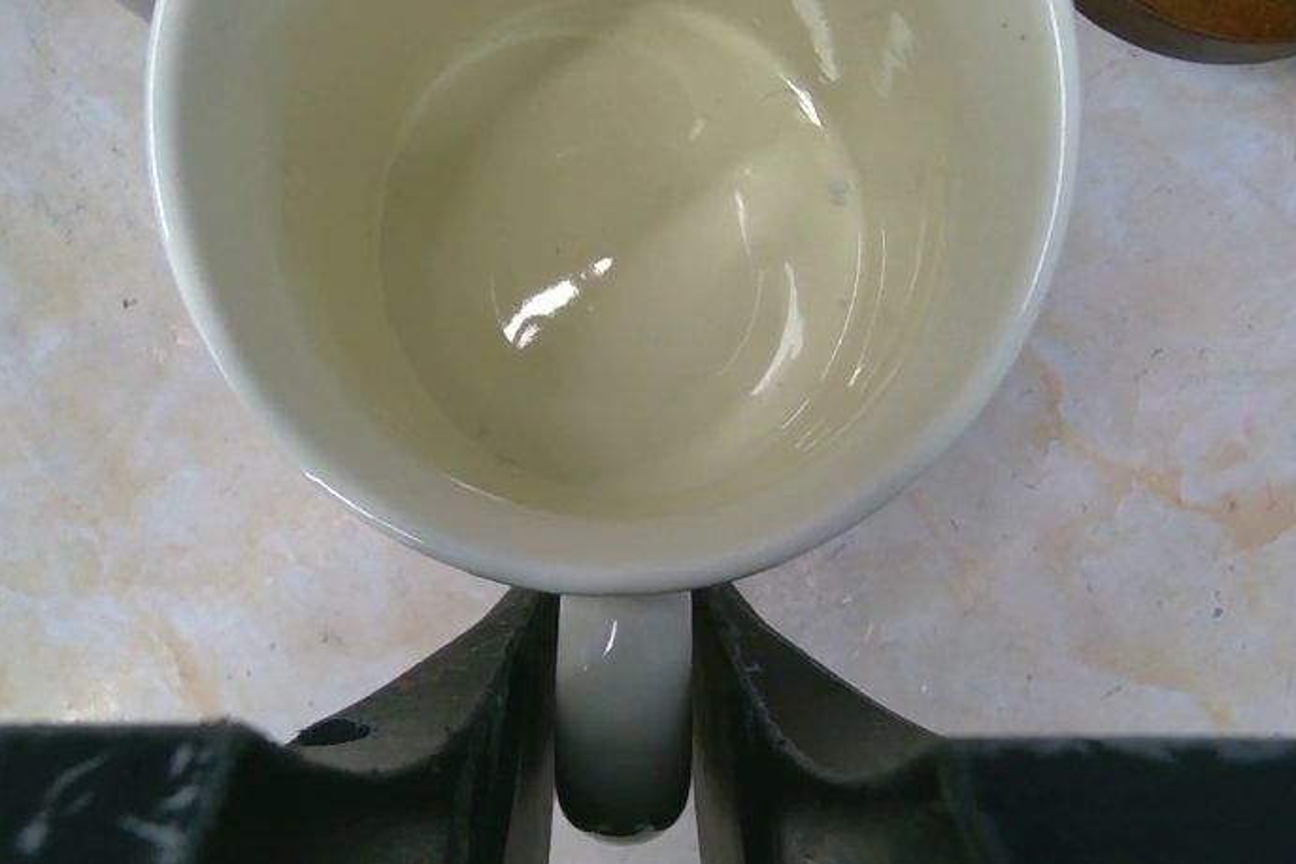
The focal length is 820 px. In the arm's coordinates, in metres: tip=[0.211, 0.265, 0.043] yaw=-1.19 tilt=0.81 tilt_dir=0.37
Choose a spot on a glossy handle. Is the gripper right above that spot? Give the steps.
Glossy handle: at (621, 727)
Where the gripper would land: (626, 570)
Error right in the picture: about -0.001 m
Error up in the picture: about -0.007 m
Picture right, in the arm's axes = (cos(yaw), sin(yaw)) = (cos(-1.19), sin(-1.19)) = (0.372, -0.928)
Picture up, in the arm's axes = (-sin(yaw), cos(yaw)) = (0.928, 0.372)
Move = error right * picture right + error up * picture up = -0.001 * (0.372, -0.928) + (-0.007) * (0.928, 0.372) = (-0.007, -0.002) m
Goal = tip + move = (0.211, 0.265) + (-0.007, -0.002) = (0.204, 0.263) m
Distance to move = sqrt((-0.007)^2 + (-0.002)^2) = 0.007 m
Lined up (within 0.02 m)? 0.007 < 0.02, so yes
